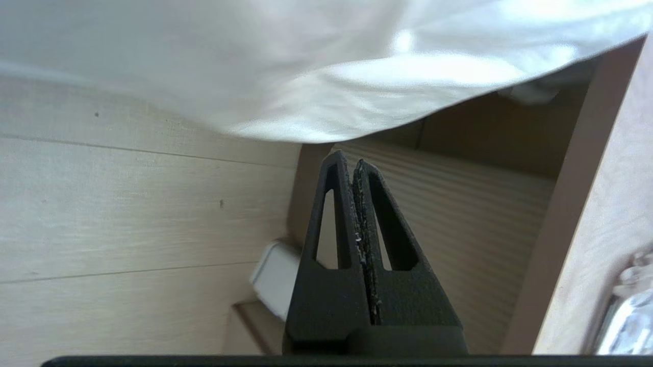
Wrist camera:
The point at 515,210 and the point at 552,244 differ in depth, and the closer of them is the point at 552,244.
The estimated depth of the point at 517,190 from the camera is 36 cm.
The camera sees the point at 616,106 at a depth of 19 cm.
